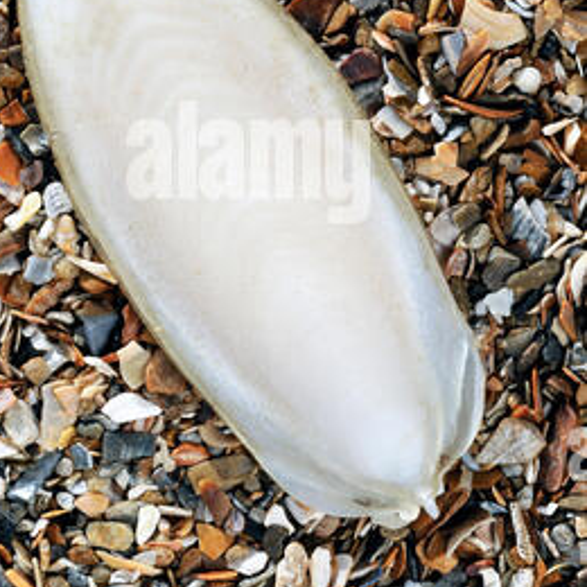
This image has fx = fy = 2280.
Q1. Give the depth of the white shell fragment at (249,260) relative to the camera. Answer in mm.
A1. 418 mm

Q2. Checking: how far is the pebble at (511,443) from my camera right now (mm)?
A2. 425 mm

Q3. Distance of the spot at pixel (531,163) relative to the pebble at (511,443) (mm)?
A3. 52 mm

Q4. The spot at pixel (468,141) is how far from the white shell fragment at (249,260) (mm)?
A4. 47 mm

Q5. Checking: how far is the spot at pixel (416,482) from my camera right now (mm)?
A5. 414 mm

